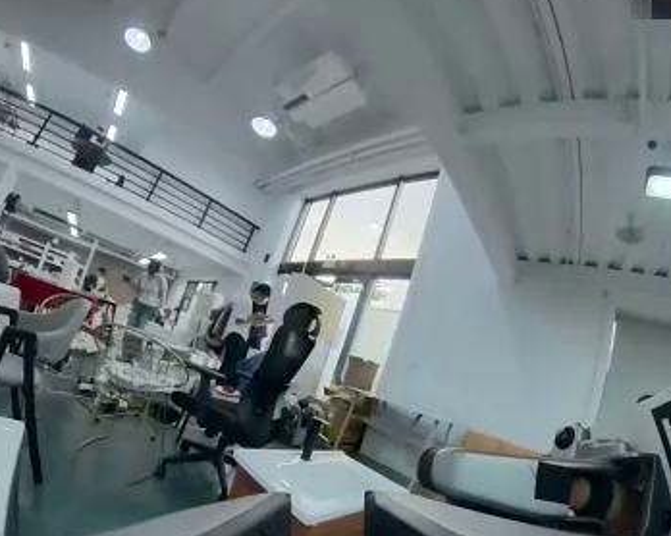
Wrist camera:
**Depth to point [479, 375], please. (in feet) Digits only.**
9.8

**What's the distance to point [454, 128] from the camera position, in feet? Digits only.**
6.1

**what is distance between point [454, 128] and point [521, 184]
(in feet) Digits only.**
2.9

